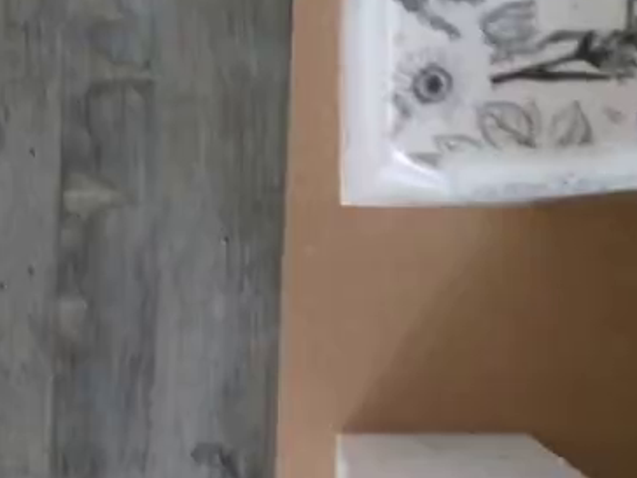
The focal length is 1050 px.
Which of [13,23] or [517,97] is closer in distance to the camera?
[517,97]

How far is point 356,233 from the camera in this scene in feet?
1.19

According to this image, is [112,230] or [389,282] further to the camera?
[112,230]

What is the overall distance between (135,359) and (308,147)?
0.415 ft

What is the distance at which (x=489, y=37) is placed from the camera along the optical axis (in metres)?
0.18

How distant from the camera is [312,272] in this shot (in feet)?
1.19

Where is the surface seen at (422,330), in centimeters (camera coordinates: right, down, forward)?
(3.5, 3.1, 36.1)

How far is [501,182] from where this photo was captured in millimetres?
197

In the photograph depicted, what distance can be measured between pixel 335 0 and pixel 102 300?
15.8 centimetres

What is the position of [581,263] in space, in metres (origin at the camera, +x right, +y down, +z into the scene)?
(0.089, 0.008, 0.360)

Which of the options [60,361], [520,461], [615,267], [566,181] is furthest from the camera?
[60,361]

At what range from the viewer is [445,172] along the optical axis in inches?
7.26

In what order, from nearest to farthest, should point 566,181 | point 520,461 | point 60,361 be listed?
point 566,181 < point 520,461 < point 60,361

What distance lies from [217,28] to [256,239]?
88 mm

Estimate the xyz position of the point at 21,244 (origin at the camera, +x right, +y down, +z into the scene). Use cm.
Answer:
(-12.1, 0.2, 42.8)

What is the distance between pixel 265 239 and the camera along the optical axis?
43.3cm

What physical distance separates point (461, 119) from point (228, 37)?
270 millimetres

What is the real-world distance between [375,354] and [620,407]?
3.27 inches

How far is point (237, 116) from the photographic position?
0.43 meters

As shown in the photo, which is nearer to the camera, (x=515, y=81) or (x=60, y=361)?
(x=515, y=81)

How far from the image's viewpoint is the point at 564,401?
1.179 ft

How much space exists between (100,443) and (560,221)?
204mm

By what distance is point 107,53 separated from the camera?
43.1 cm
